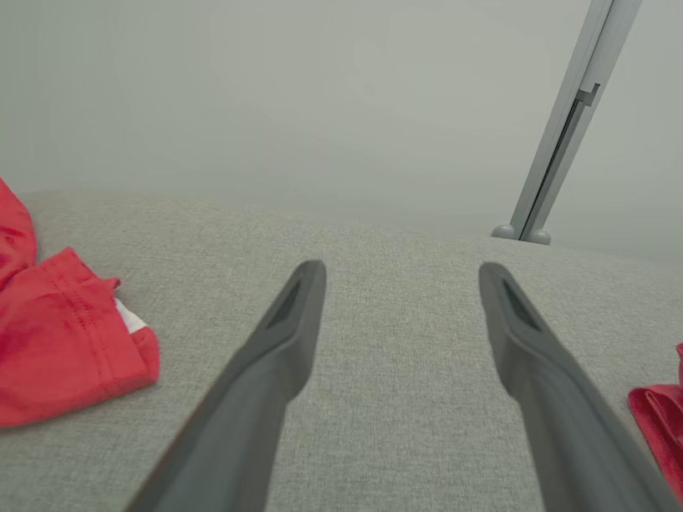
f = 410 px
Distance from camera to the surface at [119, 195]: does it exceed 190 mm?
Yes

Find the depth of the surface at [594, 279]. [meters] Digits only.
0.346

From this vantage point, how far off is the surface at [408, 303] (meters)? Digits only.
0.297

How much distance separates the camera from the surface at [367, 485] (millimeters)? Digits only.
189

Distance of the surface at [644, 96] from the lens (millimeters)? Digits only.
553

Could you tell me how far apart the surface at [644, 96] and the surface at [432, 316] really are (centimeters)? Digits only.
56.2

